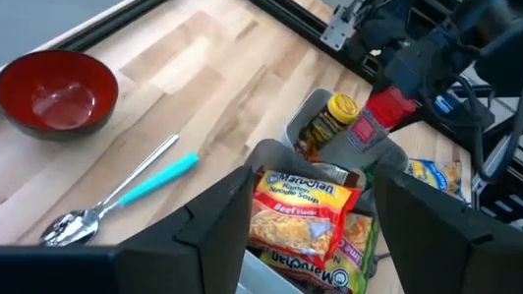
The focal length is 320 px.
- If the light blue handle and the ramen packet seen at x=301, y=205 were both pushed leftward across the camera's view, which of the ramen packet seen at x=301, y=205 or the light blue handle would be in the lead?
- the light blue handle
- If the arms must not cross, with one working from the image's left and the other from its right, which object goes to the left arm, the light blue handle or the ramen packet seen at x=301, y=205?
- the light blue handle
